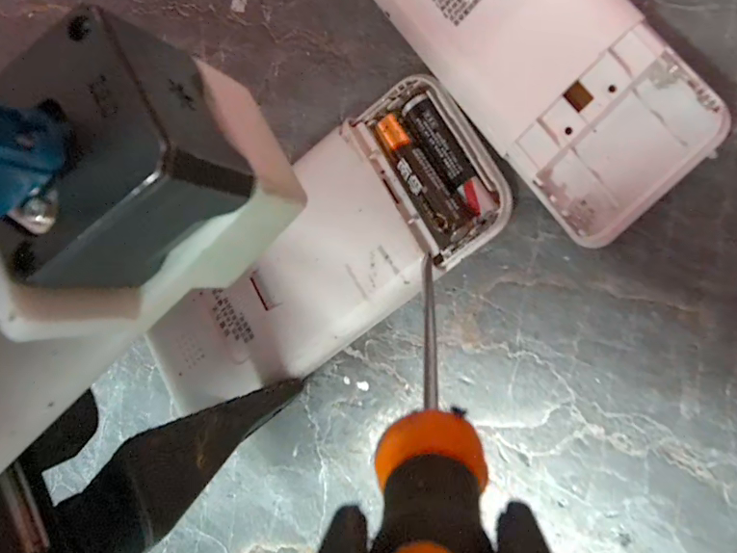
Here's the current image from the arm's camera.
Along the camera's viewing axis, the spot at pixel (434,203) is 19 centimeters out.
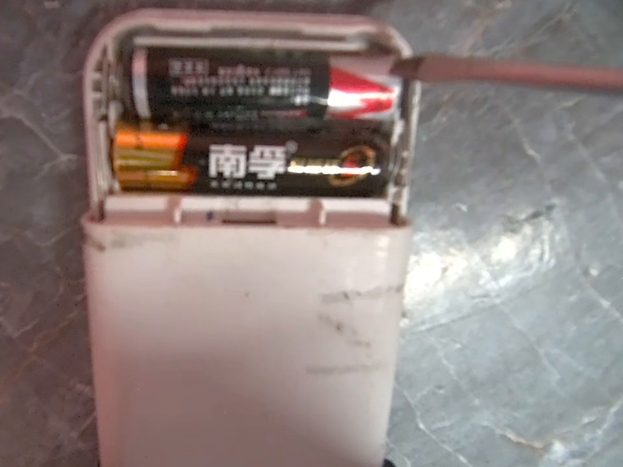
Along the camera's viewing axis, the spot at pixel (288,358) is 7 centimeters out.
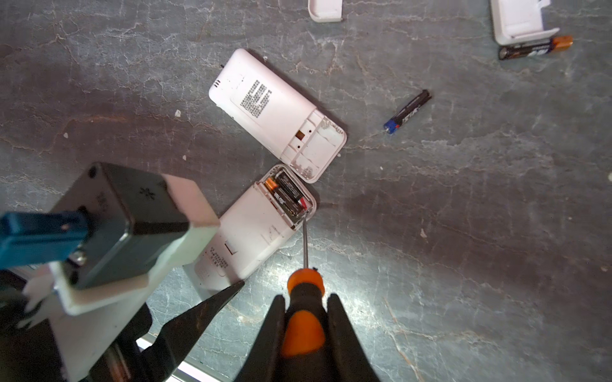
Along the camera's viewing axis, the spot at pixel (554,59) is 17 centimeters out.
